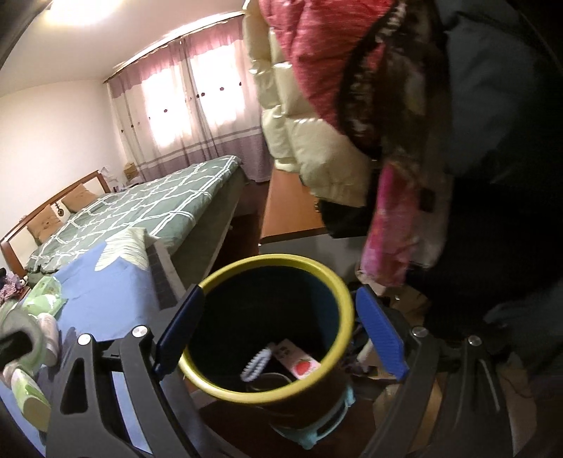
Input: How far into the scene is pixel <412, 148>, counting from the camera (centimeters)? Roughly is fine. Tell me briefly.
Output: The camera sees pixel <412, 148> at a depth of 15 centimeters.
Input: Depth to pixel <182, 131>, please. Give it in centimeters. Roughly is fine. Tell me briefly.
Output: From the viewpoint of this photo, pixel <182, 131> is 269 centimeters away.
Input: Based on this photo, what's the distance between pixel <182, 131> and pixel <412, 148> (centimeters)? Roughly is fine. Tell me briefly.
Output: The actual distance between pixel <182, 131> and pixel <412, 148> is close to 326 centimeters.
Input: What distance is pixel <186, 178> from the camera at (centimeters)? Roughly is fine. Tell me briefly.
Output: From where the picture was taken, pixel <186, 178> is about 176 centimeters away.
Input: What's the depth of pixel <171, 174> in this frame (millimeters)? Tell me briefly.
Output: Pixel <171, 174> lies at roughly 2129 millimeters from the camera.
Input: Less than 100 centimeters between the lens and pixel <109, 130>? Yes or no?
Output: No
